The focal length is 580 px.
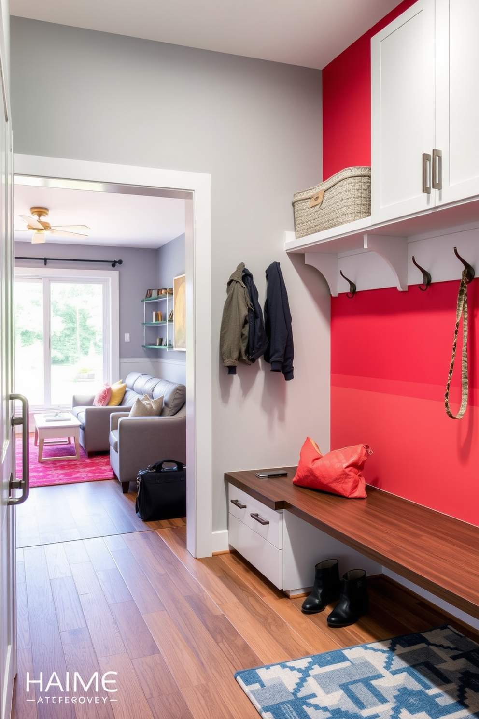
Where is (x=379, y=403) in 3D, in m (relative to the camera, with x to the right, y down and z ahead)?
(0.71, 0.22, 2.94)

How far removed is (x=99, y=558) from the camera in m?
3.29

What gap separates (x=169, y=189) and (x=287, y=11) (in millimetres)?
1019

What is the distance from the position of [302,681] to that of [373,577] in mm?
1024

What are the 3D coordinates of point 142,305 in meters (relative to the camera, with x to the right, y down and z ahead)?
(-1.38, -0.77, 8.21)

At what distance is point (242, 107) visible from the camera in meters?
3.24

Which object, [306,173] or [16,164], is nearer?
[16,164]

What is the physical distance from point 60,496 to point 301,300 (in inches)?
106

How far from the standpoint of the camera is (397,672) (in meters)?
2.06

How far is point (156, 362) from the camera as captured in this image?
826cm

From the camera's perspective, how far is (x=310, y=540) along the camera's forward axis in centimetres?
272

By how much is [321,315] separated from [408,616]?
166 cm

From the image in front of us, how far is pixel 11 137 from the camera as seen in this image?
204 centimetres

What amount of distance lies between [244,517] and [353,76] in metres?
2.41

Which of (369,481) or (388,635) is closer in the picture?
(388,635)

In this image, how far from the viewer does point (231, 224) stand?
323 centimetres

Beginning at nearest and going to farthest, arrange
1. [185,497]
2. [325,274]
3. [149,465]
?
[325,274]
[185,497]
[149,465]

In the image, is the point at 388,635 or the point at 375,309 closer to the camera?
the point at 388,635

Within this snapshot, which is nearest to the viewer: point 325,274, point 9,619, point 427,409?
point 9,619

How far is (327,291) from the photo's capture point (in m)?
3.42

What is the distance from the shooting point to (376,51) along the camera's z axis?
7.90 ft

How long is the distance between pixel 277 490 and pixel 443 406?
0.90 m

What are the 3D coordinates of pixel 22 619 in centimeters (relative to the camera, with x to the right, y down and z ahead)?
(-95, 114, 254)
